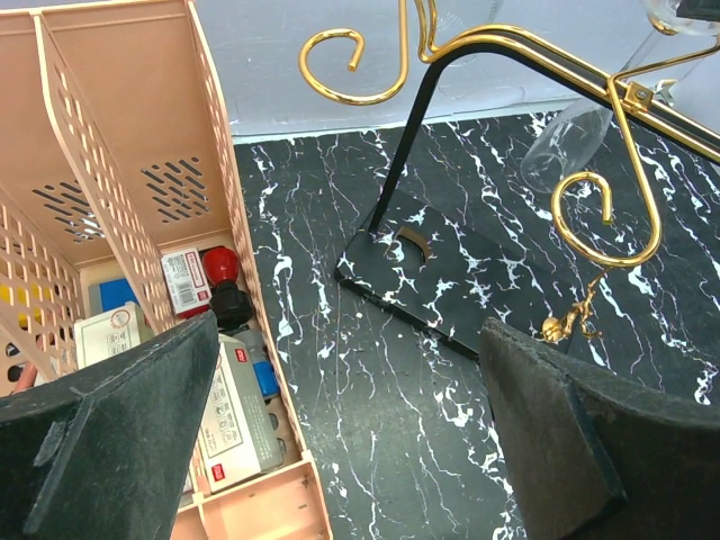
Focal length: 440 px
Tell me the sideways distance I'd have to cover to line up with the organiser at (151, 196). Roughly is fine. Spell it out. Left: eighteen centimetres.
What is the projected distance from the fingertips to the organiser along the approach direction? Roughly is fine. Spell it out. Twenty-two centimetres.
